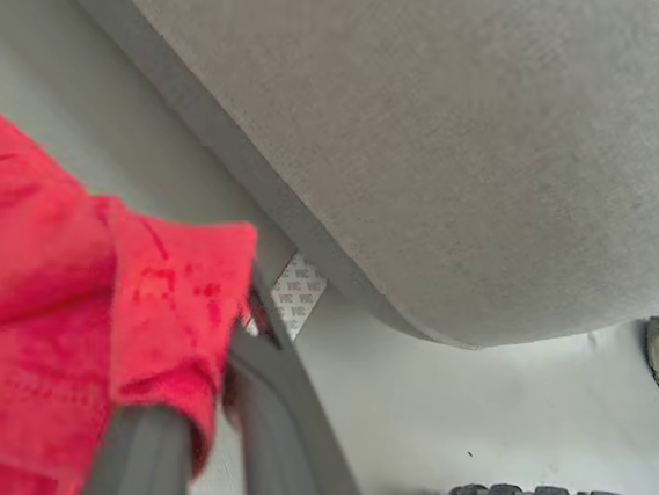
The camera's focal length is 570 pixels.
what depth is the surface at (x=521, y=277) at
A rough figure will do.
35 centimetres

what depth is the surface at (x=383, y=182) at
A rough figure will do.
33 centimetres

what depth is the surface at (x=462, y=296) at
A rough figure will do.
37 centimetres

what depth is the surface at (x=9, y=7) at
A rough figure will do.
32 centimetres

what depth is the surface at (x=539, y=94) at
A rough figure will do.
28 centimetres

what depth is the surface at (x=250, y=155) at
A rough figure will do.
35 centimetres

